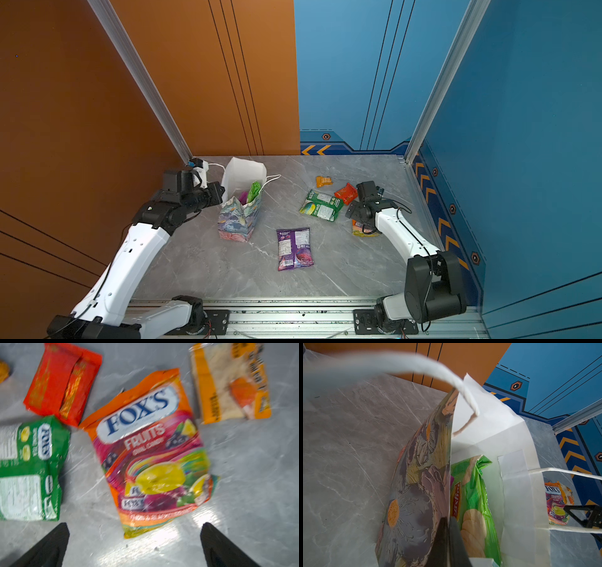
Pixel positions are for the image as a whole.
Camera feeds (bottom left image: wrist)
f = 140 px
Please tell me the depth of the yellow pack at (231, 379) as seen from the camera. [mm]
Its depth is about 159 mm.
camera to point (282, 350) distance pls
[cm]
17.8 cm, roughly.
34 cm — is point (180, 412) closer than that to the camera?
Yes
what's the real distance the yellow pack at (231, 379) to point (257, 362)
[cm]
3.0 cm
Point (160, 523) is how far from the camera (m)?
0.153 m, roughly.
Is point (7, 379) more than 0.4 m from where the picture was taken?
No
